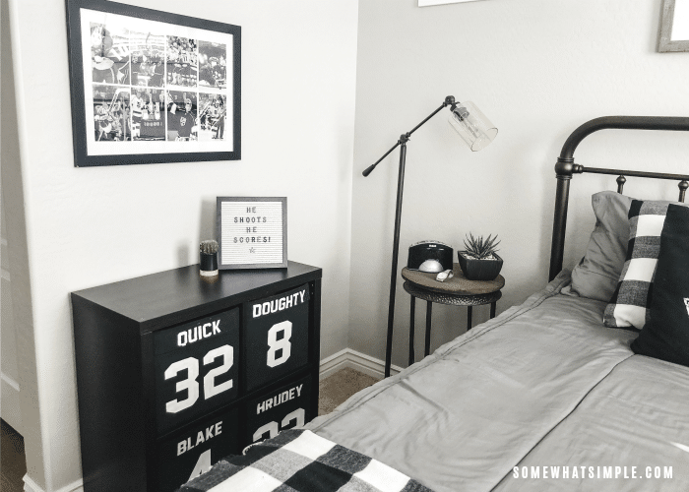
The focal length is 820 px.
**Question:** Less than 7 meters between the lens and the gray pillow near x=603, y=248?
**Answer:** Yes.

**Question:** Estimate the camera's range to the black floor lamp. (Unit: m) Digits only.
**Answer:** 3.49

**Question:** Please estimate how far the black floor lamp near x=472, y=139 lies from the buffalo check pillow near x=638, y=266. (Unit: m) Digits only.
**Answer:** 0.93

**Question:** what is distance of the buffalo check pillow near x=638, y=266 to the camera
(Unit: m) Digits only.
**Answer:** 2.89

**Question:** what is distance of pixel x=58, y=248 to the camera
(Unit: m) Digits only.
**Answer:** 3.00

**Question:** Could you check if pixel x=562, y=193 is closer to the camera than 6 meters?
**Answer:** Yes.

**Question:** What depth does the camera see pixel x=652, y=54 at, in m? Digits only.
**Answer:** 3.24

